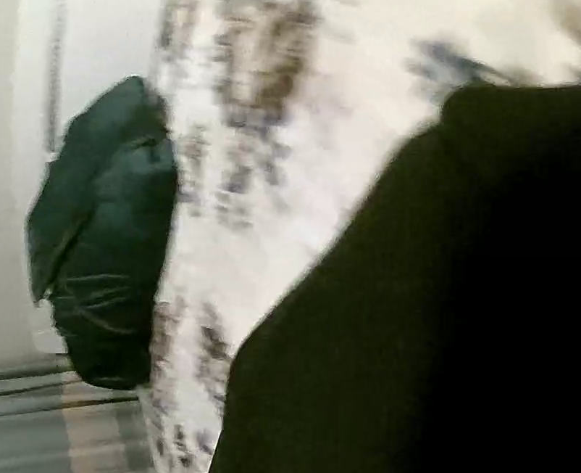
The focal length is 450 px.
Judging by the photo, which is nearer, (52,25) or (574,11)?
(574,11)

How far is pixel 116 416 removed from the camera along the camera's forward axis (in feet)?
5.506

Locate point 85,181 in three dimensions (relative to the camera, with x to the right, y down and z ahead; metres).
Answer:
(-0.522, -0.161, 1.065)

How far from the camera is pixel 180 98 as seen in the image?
3.350 feet

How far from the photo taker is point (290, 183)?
0.527m

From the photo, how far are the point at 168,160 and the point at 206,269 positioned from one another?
14.43 inches

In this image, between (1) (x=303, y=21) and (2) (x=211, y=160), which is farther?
(2) (x=211, y=160)

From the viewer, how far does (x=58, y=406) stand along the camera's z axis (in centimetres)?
165.2

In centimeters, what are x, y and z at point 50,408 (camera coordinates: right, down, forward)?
(-105.5, 70.1, 163.6)

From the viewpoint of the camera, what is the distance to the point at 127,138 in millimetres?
1107

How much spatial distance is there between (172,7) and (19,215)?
95.7cm

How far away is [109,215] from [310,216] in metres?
0.752

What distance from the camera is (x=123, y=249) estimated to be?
1.117 m

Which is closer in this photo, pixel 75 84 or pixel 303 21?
pixel 303 21

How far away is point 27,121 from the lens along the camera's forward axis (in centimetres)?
135.4

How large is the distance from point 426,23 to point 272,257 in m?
0.355

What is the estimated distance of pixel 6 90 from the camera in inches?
50.61

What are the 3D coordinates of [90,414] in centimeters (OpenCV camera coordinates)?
(-86.4, 72.5, 165.8)

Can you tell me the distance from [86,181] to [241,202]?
1.971 feet

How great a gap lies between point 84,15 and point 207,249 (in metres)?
1.039

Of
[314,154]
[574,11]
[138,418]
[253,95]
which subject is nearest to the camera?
[574,11]

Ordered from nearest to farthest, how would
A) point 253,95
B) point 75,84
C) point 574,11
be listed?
point 574,11
point 253,95
point 75,84

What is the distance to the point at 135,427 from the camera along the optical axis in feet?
5.413
